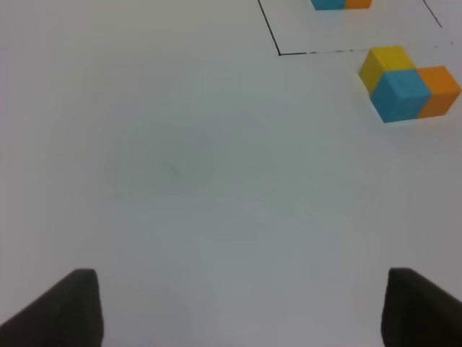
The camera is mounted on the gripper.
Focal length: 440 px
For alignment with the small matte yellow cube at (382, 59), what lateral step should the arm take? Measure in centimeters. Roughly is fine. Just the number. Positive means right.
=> 16
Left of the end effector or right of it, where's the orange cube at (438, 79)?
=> right
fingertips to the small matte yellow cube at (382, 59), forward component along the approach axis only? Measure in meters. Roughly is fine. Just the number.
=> 0.39
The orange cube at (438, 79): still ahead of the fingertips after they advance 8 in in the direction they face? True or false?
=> True.
